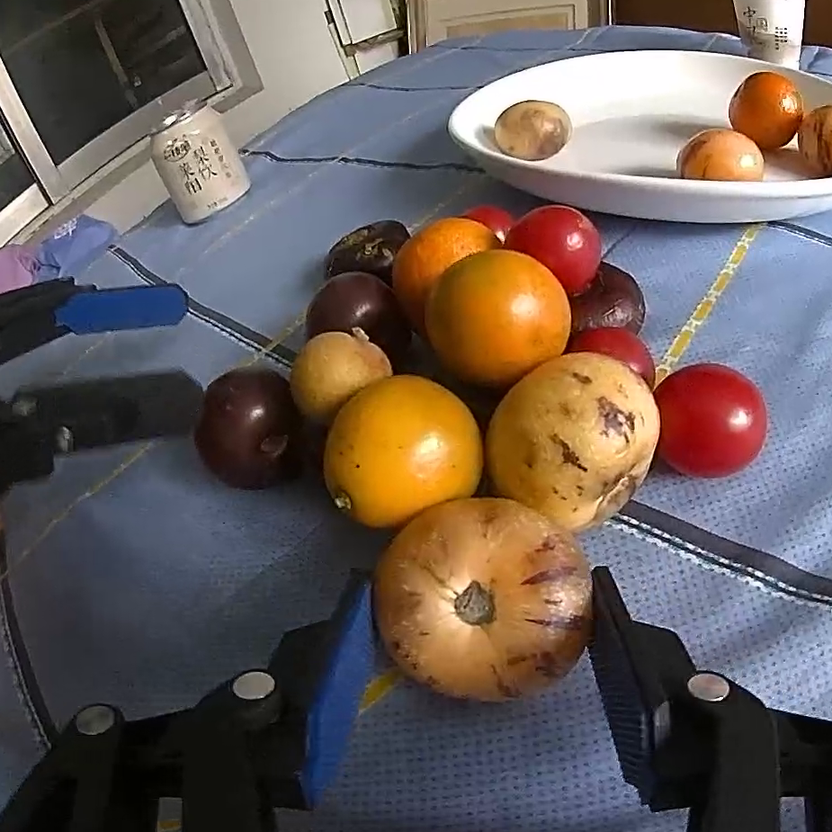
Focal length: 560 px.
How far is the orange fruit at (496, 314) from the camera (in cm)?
14.3
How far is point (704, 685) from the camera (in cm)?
7.7
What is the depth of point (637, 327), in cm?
17.8
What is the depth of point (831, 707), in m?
0.10
